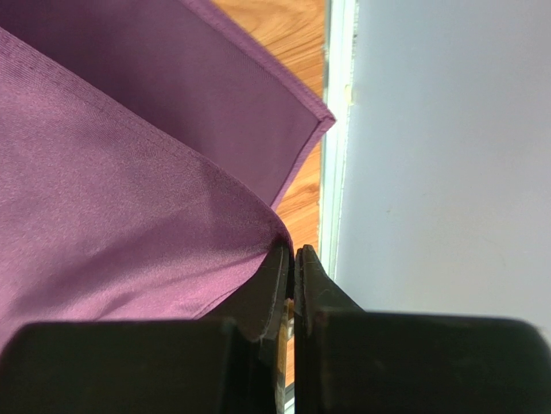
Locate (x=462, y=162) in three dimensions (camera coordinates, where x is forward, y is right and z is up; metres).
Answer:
(0.240, 0.124, 0.030)

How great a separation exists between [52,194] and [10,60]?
5.0 centimetres

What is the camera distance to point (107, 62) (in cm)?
13.9

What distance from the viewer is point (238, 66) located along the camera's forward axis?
0.171 metres

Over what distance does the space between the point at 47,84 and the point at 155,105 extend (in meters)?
0.040

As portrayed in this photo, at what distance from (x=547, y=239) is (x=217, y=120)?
201 mm

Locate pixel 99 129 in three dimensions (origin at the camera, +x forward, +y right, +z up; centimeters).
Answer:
(14.4, -6.7, 3.0)

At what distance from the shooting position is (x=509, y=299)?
246 mm

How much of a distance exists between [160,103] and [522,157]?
19.7 cm

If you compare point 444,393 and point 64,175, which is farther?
point 64,175

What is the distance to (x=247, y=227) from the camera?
6.46 inches

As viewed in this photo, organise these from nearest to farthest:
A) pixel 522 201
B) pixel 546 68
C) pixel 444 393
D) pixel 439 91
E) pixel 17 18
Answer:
pixel 444 393 < pixel 17 18 < pixel 546 68 < pixel 522 201 < pixel 439 91

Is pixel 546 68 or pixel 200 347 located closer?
pixel 200 347

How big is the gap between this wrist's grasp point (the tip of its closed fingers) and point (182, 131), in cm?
7.4

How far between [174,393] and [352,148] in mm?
309

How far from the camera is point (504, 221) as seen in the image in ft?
0.752

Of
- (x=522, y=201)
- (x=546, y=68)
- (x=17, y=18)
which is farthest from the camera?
(x=522, y=201)

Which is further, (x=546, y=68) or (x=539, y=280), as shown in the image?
(x=539, y=280)

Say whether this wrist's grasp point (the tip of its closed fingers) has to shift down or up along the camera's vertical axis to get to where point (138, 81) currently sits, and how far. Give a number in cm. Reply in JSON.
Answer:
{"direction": "up", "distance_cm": 6.7}

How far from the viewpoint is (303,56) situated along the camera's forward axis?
0.191 m

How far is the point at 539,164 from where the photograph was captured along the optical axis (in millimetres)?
200

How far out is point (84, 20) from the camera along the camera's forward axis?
12.9 centimetres

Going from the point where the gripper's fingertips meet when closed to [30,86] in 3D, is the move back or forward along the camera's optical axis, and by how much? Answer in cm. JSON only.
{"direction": "back", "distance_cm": 2.2}

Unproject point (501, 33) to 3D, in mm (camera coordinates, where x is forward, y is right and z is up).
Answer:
(190, 121, 92)

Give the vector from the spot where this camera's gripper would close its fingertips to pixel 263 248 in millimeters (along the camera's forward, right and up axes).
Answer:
(20, -10, -2)

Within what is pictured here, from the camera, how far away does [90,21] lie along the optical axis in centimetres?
13.0
